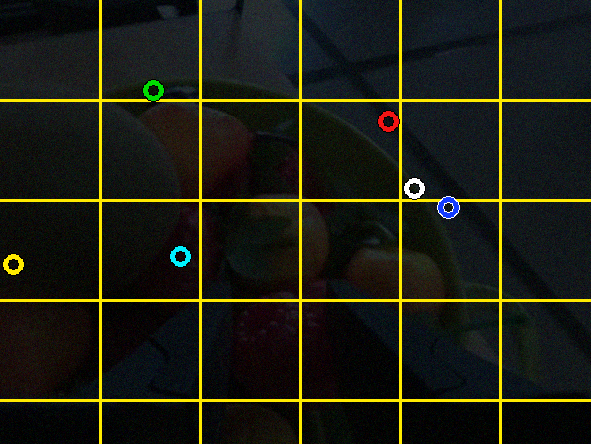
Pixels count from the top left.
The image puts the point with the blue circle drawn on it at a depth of 158.9 cm.
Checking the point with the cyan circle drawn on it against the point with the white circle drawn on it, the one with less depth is the point with the cyan circle drawn on it.
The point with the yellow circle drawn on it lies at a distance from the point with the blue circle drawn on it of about 159.8 cm.
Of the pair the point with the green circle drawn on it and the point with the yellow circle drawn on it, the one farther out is the point with the green circle drawn on it.
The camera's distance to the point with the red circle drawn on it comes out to 178.3 cm.
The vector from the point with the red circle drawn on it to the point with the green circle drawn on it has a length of 169.7 cm.
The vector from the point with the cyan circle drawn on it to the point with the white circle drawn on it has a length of 8.8 cm.
